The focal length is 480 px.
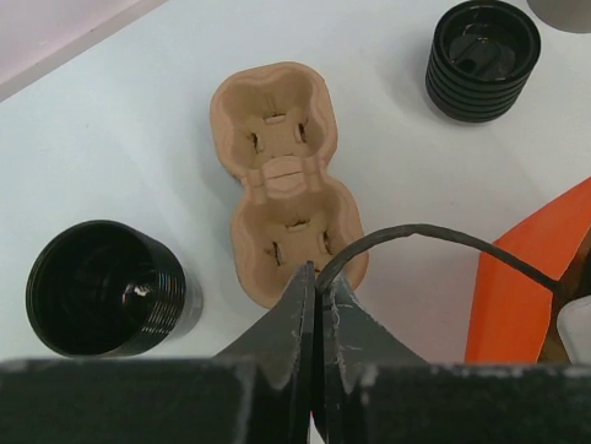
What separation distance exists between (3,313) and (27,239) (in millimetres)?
72

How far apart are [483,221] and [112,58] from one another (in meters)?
0.421

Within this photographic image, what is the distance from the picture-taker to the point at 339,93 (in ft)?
1.576

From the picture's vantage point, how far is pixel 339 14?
0.505 m

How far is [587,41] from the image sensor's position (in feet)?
1.521

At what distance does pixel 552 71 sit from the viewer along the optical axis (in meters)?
0.459

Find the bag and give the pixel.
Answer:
(510,313)

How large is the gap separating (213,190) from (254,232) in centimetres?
9.0

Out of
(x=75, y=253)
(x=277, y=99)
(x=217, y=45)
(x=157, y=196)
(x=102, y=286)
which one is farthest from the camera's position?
(x=217, y=45)

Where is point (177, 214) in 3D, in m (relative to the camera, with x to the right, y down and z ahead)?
(-0.113, -0.008, 0.469)

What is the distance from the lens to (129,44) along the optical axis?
0.526 meters

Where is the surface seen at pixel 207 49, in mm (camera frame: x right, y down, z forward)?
(-93, -183, 512)

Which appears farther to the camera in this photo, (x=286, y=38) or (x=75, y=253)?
(x=286, y=38)

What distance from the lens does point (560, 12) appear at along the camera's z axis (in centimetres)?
45.3

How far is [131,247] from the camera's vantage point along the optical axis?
14.29 inches

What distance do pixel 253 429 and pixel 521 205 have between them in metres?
0.446

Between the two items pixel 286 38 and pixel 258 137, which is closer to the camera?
pixel 258 137

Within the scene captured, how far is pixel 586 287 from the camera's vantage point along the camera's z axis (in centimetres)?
25.8
